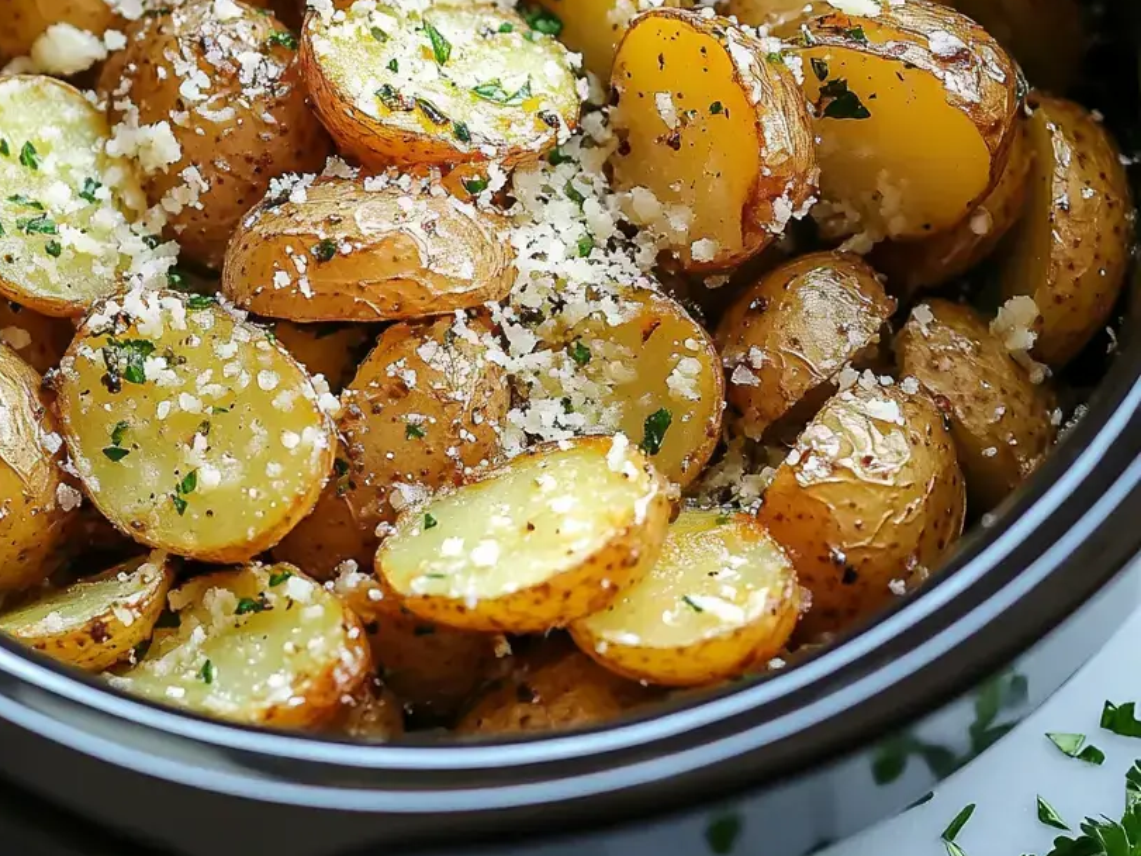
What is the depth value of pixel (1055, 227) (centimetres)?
About 41.3cm
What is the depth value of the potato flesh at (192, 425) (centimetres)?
About 40.0cm
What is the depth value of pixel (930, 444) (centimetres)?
About 39.5cm
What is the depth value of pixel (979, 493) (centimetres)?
About 40.9cm
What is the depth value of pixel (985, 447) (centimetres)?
About 40.5cm
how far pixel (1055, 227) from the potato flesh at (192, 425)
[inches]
About 5.3in
